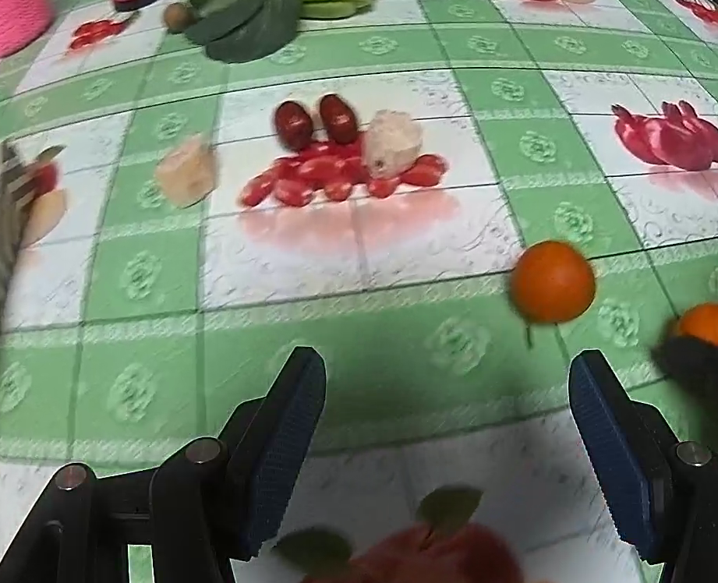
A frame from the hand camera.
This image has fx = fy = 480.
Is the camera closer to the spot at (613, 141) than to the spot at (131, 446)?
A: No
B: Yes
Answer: A: No
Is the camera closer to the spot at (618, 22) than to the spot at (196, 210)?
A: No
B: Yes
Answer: A: No
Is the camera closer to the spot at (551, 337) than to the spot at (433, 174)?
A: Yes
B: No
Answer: A: Yes
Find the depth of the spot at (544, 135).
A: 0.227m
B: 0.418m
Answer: A: 0.227m
